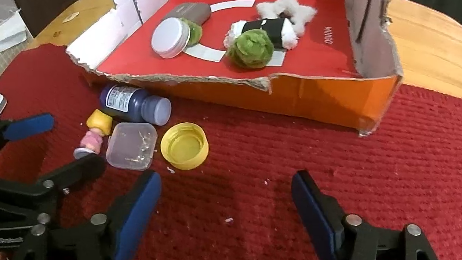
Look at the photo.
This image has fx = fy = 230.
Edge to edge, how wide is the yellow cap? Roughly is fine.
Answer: 3 cm
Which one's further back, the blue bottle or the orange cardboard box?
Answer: The blue bottle
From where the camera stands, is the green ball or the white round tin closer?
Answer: The green ball
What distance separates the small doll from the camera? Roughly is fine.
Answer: 15 cm
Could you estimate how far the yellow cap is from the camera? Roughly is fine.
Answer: 15 cm
